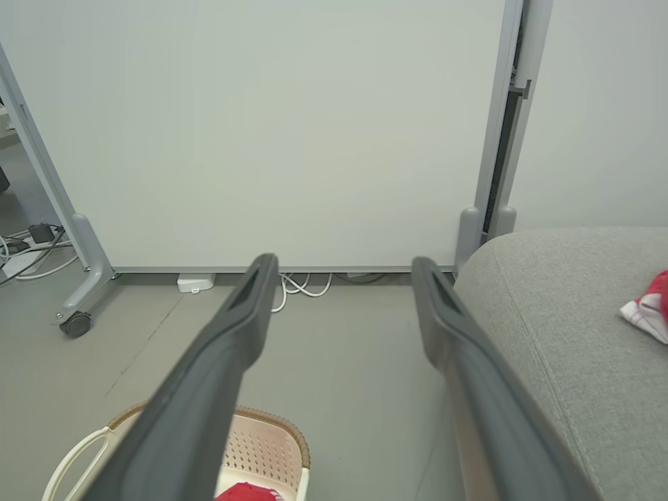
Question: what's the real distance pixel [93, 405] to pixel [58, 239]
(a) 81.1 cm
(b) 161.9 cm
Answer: a

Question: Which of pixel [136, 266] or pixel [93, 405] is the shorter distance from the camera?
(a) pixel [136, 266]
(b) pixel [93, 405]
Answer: b

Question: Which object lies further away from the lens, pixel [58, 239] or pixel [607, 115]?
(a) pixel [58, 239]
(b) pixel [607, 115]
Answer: a

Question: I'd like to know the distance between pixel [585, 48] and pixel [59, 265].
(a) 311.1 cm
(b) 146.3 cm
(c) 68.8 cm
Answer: b

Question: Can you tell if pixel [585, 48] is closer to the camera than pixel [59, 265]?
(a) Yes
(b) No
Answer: a

